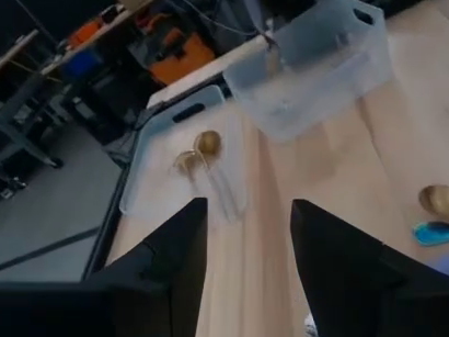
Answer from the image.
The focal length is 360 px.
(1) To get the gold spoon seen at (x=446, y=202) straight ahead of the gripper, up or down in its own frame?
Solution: down
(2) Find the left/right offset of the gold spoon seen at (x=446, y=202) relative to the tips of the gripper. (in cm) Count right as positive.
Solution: 16.9
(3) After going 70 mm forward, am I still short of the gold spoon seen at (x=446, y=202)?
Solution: yes
